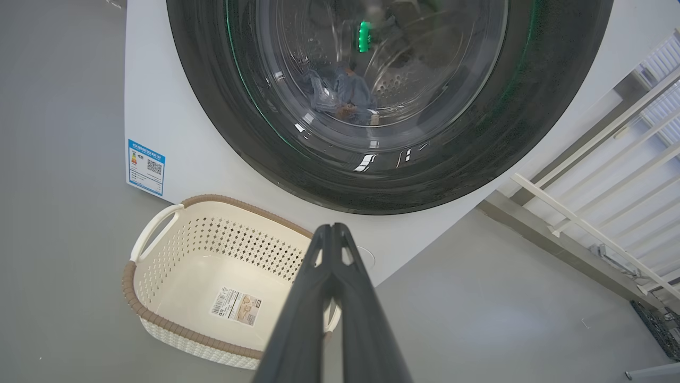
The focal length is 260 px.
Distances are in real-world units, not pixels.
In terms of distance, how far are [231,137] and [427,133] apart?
0.28 m

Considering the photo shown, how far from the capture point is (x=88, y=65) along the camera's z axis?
65.8 centimetres

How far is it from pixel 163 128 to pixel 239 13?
22.5 centimetres

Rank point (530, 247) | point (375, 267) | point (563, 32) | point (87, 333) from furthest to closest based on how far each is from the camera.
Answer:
point (530, 247) > point (375, 267) > point (87, 333) > point (563, 32)

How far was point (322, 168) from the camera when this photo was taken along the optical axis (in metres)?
0.39

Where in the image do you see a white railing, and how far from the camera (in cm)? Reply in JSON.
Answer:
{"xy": [584, 213], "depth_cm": 137.1}

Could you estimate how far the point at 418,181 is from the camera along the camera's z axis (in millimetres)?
379

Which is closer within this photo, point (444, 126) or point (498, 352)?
point (444, 126)

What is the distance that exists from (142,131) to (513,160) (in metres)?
0.56

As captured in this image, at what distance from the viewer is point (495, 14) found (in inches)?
10.82

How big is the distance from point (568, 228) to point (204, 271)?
1877mm

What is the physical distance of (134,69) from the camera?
0.35 m

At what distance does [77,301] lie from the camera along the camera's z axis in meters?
0.35

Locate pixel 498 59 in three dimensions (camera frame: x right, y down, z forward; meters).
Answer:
(0.188, -0.148, 0.295)

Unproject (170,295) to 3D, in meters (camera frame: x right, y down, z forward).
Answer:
(-0.279, 0.183, 0.418)

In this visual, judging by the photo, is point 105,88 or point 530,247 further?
point 530,247

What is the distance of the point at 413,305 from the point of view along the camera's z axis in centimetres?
65.4

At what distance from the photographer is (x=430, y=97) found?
35.8 centimetres
